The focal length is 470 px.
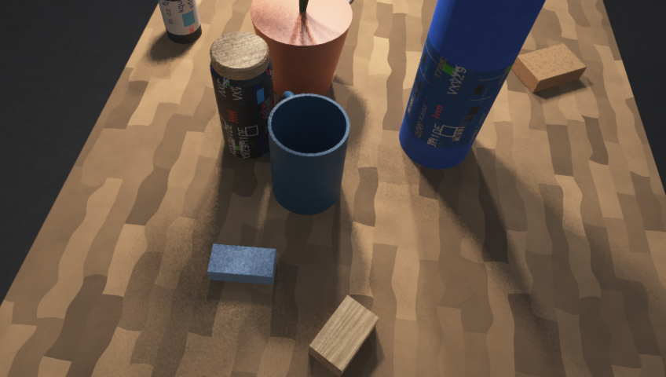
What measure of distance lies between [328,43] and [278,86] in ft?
0.330

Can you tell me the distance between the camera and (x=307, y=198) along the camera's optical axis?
48.7 centimetres

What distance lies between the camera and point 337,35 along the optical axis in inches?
20.53

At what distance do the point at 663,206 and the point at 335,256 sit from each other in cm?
39.4

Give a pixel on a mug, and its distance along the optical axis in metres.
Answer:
[308,134], 0.517 metres

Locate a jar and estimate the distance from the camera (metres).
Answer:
(243, 92), 0.455 metres

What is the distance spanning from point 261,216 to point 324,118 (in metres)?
0.126

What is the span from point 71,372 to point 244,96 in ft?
0.961

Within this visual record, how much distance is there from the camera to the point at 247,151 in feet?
1.745

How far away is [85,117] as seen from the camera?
148.7 centimetres

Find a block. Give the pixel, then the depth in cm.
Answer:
(343, 335), 42.2 cm

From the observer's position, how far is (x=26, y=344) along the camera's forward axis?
0.424m

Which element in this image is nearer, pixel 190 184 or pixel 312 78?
pixel 190 184

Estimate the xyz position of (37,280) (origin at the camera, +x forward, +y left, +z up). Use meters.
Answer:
(0.456, 0.286, -0.089)

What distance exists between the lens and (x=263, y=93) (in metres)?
0.469

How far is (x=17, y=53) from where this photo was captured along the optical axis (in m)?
1.617

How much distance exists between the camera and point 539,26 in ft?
2.380

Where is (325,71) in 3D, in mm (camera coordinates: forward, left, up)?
(565, 9, 141)

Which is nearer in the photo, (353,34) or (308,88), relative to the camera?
(308,88)
